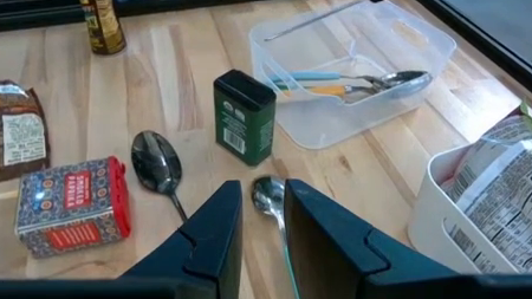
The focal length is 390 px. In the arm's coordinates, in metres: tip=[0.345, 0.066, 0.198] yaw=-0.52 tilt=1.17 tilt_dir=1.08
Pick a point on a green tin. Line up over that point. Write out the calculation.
Green tin: at (244, 112)
Going straight down, the gripper lands: below the picture
Error right in the picture ~ -0.011 m
Error up in the picture ~ 0.199 m
Picture right, in the arm's axes = (cos(yaw), sin(yaw)) = (cos(-0.52), sin(-0.52)) = (0.868, -0.497)
Picture up, in the arm's axes = (-sin(yaw), cos(yaw)) = (0.497, 0.868)
Move = error right * picture right + error up * picture up = -0.011 * (0.868, -0.497) + 0.199 * (0.497, 0.868) = (0.089, 0.178) m
Goal = tip + move = (0.345, 0.066) + (0.089, 0.178) = (0.434, 0.244) m
Distance to move = sqrt(0.089**2 + 0.178**2) = 0.199 m
Already lined up (within 0.02 m)? 0.199 >= 0.02, so no
